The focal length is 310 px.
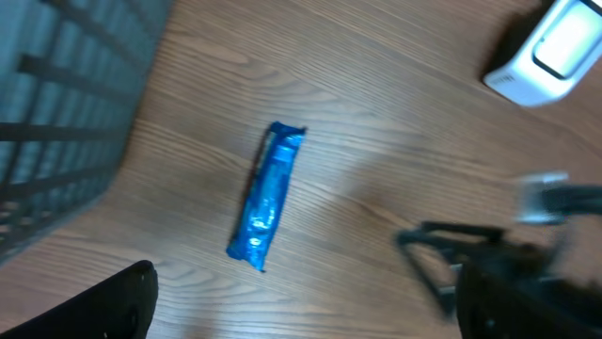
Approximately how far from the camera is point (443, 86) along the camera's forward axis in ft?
1.446

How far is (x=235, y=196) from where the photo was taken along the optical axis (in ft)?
1.332

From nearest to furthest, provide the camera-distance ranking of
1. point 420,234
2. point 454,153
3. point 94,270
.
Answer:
1. point 420,234
2. point 94,270
3. point 454,153

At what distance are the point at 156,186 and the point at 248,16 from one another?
0.248 meters

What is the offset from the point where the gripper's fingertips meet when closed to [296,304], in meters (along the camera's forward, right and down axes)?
(0.337, -0.007, 0.157)

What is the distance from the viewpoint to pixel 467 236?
29.6 centimetres

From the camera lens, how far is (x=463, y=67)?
0.443m

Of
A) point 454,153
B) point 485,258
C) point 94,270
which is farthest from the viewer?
point 454,153

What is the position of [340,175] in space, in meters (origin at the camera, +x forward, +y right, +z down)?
(0.427, 0.054, 0.008)

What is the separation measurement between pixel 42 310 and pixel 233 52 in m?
0.404

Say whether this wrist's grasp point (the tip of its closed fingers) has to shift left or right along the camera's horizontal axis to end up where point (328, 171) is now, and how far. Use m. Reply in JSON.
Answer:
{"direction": "right", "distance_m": 0.038}

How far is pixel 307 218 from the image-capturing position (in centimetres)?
42.4

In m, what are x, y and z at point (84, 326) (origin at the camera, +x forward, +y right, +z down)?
(0.064, -0.046, 0.033)

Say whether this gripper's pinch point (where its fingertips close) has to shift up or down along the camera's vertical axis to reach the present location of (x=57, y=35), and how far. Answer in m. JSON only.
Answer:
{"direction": "up", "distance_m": 0.106}

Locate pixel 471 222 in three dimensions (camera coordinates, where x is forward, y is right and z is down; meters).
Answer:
(0.465, 0.260, 0.081)

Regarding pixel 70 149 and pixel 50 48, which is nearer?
pixel 50 48

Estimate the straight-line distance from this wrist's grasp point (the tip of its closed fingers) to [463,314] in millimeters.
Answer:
47

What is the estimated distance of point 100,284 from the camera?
0.246 ft

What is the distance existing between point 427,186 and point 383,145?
93mm

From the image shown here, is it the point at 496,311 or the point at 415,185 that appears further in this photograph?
the point at 415,185

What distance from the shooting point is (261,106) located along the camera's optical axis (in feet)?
1.319

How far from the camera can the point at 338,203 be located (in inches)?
16.89

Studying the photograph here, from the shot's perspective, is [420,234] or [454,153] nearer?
[420,234]

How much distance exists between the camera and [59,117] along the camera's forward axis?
19.0 cm

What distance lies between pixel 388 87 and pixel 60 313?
0.428 meters

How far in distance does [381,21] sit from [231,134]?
0.842 ft

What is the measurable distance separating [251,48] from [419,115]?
0.250 metres
